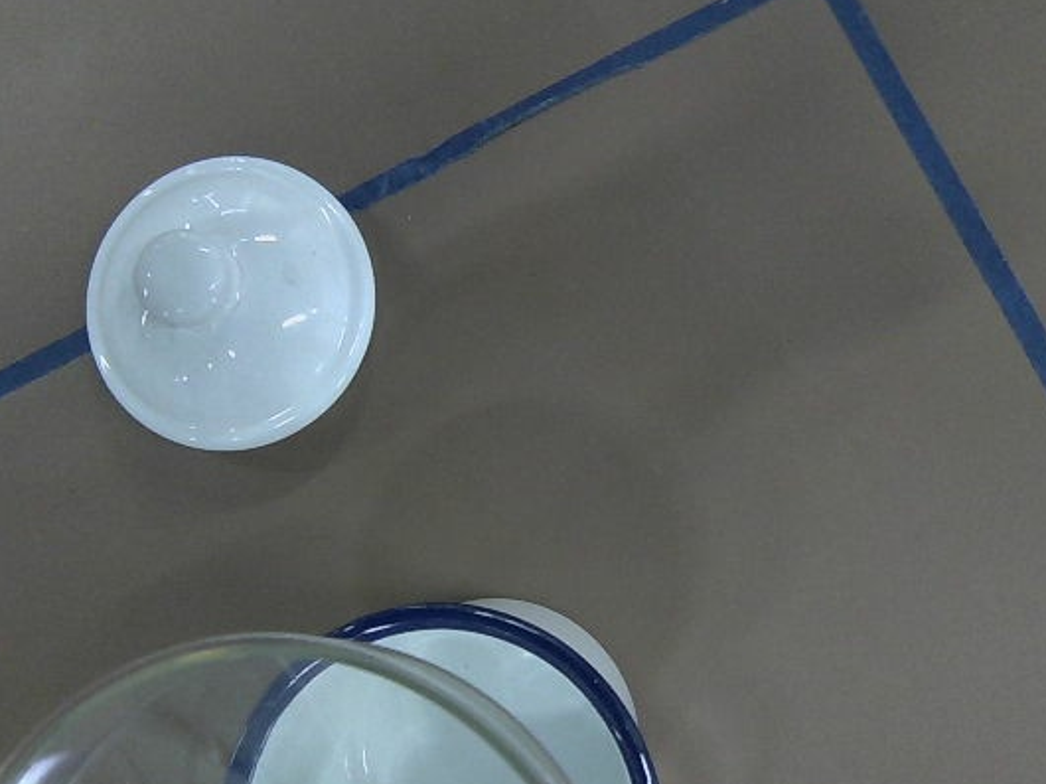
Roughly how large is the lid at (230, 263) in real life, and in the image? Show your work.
Real span ≈ 10.3 cm
Opposite edges: (230, 156), (230, 449)
Apparent span = 449 - 156 = 293 px
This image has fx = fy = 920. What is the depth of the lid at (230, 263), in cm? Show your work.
Distance from the camera = focal length · real span / apparent span = 920 · 10.3 / 293 = 32.3 cm
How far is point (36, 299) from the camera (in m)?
0.348
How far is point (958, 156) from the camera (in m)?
0.320
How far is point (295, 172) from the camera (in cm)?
32.3
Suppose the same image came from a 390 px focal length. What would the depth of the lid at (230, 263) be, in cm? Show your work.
Distance from the camera = focal length · real span / apparent span = 390 · 10.3 / 293 = 13.7 cm
